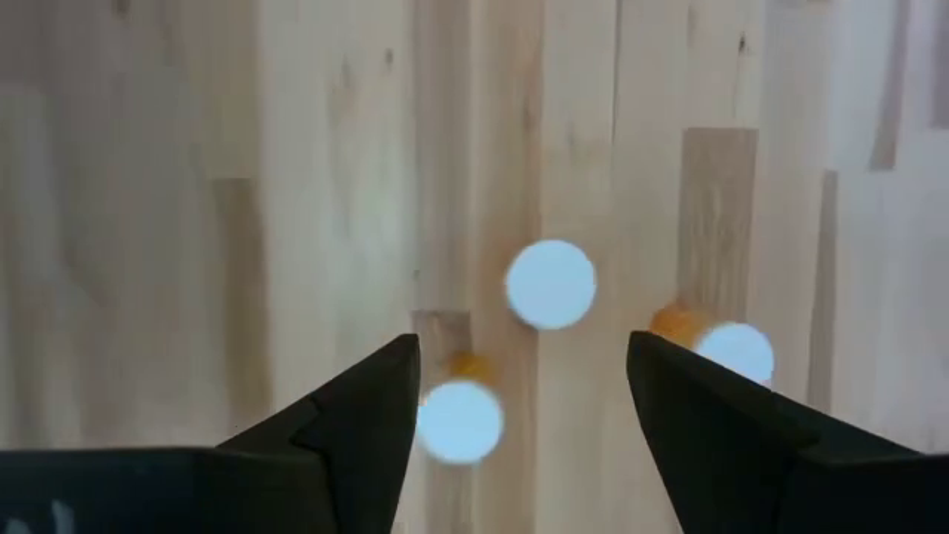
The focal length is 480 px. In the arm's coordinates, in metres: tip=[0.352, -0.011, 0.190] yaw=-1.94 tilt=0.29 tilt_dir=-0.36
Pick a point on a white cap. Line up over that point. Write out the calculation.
White cap: at (552, 273)
Spot straight below the gripper: (498, 283)
Offset right in the picture: about 0.025 m
Offset up in the picture: about 0.011 m
Picture right, in the arm's axes = (cos(yaw), sin(yaw)) = (cos(-1.94), sin(-1.94)) = (-0.361, -0.933)
Picture up, in the arm's axes = (-sin(yaw), cos(yaw)) = (0.933, -0.361)
Move = offset right * picture right + offset up * picture up = 0.025 * (-0.361, -0.933) + 0.011 * (0.933, -0.361) = (0.001, -0.027) m
Target = tip + move = (0.352, -0.011) + (0.001, -0.027) = (0.353, -0.038) m
Distance to move = sqrt(0.001^2 + (-0.027)^2) = 0.027 m
Already lined up (within 0.02 m)? 0.027 >= 0.02, so no
